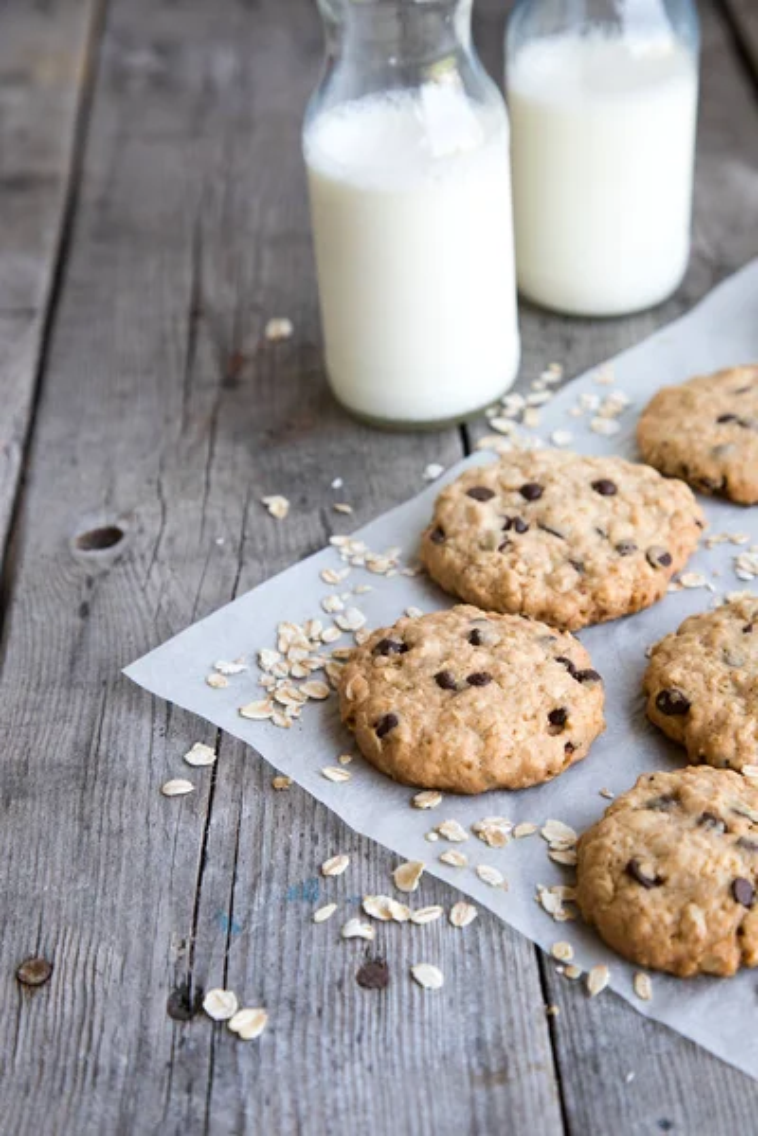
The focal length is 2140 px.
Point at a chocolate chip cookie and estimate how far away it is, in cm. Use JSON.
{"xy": [561, 536], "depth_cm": 60.9}
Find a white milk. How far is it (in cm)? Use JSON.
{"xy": [415, 252], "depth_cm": 64.5}
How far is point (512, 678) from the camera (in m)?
0.562
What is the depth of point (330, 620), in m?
0.611
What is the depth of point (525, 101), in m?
0.691
